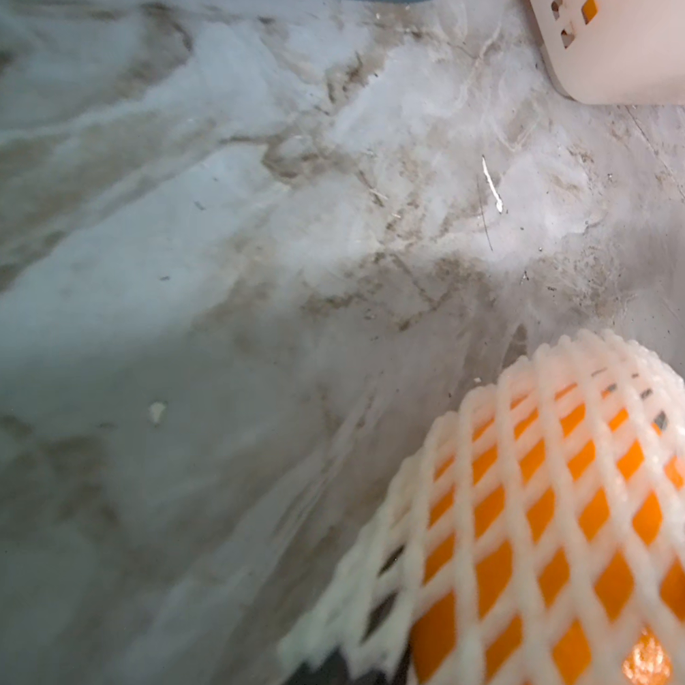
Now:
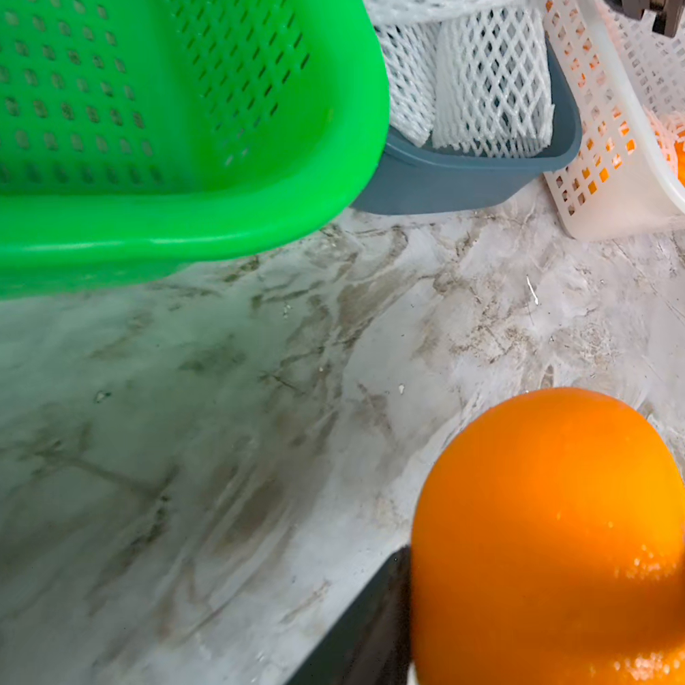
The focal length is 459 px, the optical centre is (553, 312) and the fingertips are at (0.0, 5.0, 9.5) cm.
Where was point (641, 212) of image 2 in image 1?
out of view
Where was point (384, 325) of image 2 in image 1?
[110, 249]
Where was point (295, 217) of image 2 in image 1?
out of view
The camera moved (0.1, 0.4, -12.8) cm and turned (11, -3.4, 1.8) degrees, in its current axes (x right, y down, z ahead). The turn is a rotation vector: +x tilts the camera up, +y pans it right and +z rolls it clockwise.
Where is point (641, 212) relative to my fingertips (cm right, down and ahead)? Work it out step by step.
Match in image 1: out of view, so can't triangulate
Depth by eye ≈ 27.5 cm
Right of the camera ≈ 5.2 cm
Down from the camera ≈ -5.6 cm
Offset = (right, down, depth) − fingertips = (5.2, -5.6, 27.5) − (0.0, 5.0, 9.5) = (5.2, -10.6, 18.0) cm
Between the fingers? no
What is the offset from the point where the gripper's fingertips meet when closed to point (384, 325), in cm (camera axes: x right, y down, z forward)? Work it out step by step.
Match in image 1: (110, 249)
Lens distortion: small
With the camera's turn undone = (110, 249) rotated by (-11, 3.4, -1.8) degrees = (161, 351)
Parallax in x = 161 − 384 = -223 px
Pixels from centre = 161 − 553 = -392 px
Depth = (focal length × move right − pixels from centre × move ahead) ÷ parallax = (459 × 0.1 − (-392) × (-12.8)) ÷ (-223) = (45.9 − 5017.6) ÷ (-223) = -4971.7 ÷ (-223) = 22.3 cm
Right of the camera = (x − centre x) × depth ÷ focal length = (384 − 553) × 22.3 ÷ 459 = -8.2 cm
Down from the camera = (y − centre y) × depth ÷ focal length = (325 − 312) × 22.3 ÷ 459 = 0.6 cm
Offset = (right, down, depth) − fingertips = (-8.2, 0.6, 22.3) − (0.0, 5.0, 9.5) = (-8.2, -4.4, 12.8) cm
Between the fingers? no
